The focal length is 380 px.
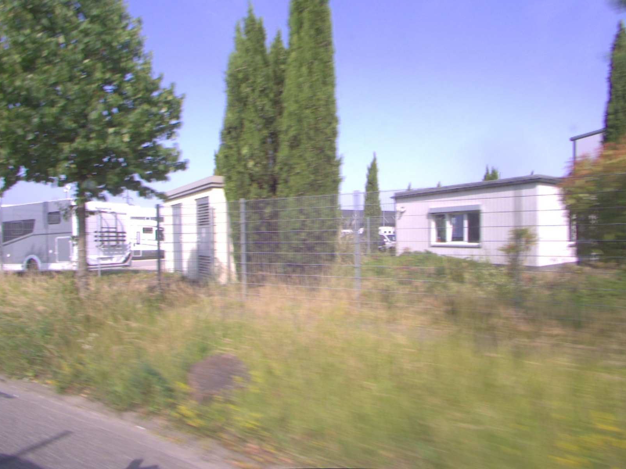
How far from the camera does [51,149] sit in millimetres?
5762

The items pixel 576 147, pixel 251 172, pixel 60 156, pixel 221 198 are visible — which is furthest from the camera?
pixel 576 147

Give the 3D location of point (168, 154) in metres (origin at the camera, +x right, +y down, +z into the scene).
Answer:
(-2.03, -1.08, 5.53)

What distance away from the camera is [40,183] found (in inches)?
214

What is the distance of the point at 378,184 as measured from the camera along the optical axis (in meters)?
21.5

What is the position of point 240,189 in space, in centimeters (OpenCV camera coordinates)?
(-158, -93, 843)

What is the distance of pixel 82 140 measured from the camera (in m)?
4.61

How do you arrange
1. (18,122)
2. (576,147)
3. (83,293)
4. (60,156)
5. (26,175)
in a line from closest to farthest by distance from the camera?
(18,122), (60,156), (26,175), (83,293), (576,147)

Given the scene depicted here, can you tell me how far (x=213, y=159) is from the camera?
54.6 feet

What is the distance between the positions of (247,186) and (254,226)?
0.85 meters

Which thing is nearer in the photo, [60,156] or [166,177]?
[60,156]

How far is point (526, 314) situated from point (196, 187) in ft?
28.2

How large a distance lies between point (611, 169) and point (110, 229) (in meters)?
15.2

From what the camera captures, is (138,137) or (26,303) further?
(26,303)

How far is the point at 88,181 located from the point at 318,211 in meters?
4.06

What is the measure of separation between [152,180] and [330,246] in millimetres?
3747

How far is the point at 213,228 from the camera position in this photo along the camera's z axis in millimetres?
9755

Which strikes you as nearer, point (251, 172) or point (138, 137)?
point (138, 137)

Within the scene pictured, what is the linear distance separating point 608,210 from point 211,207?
829 centimetres

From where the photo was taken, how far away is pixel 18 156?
5.48m

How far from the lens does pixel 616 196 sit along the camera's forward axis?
5.00 metres

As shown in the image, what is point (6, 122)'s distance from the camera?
4.42 meters

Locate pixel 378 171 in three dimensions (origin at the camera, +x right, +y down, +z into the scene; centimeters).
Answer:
(373, -342, 2178)
